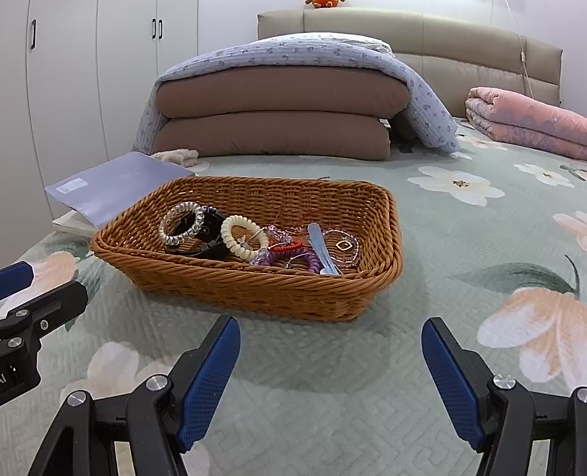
Operator: Need the farther of the surface at (398, 0) and the surface at (107, 102) from the camera.
(a) the surface at (398, 0)
(b) the surface at (107, 102)
Robot: a
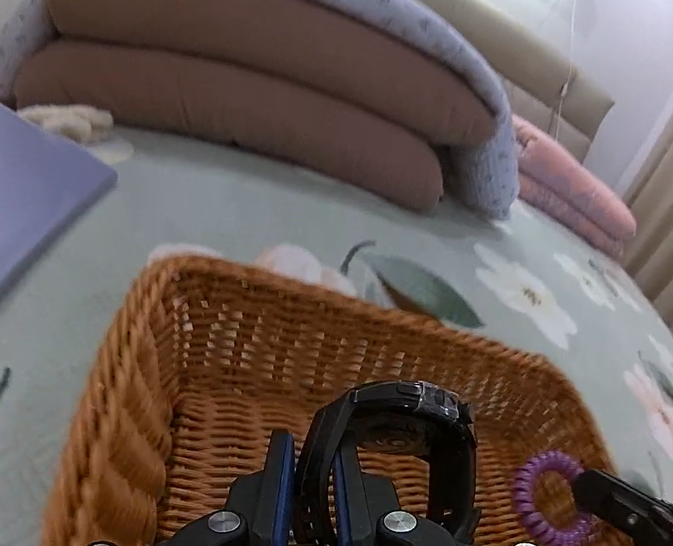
Operator: Need the farther of the surface at (527, 280) and the surface at (211, 461) from the camera.
(a) the surface at (527, 280)
(b) the surface at (211, 461)
Robot: a
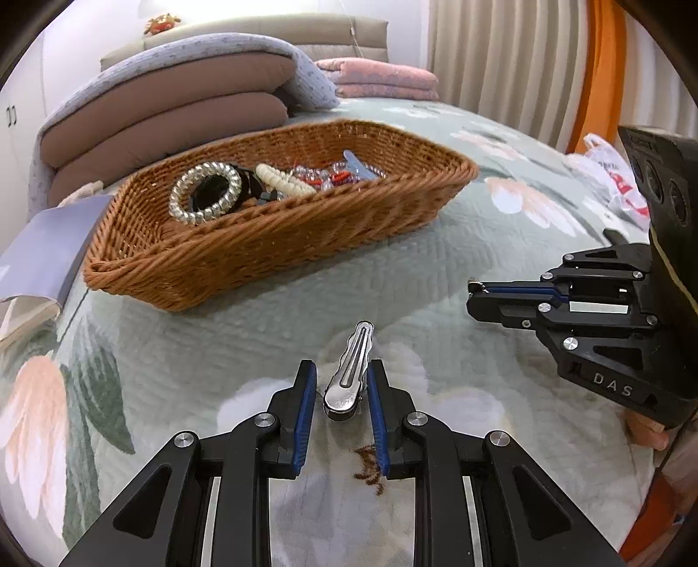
Operator: Need the farther of the surface at (467, 88) and the surface at (200, 281) from the camera.
(a) the surface at (467, 88)
(b) the surface at (200, 281)
Robot: a
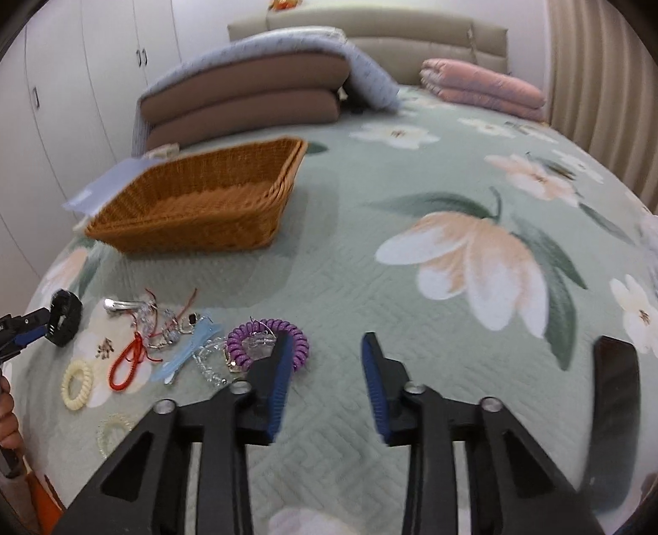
Operator: Need the farther of the surface at (315, 356) and the surface at (348, 53) from the camera.
(a) the surface at (315, 356)
(b) the surface at (348, 53)
Robot: b
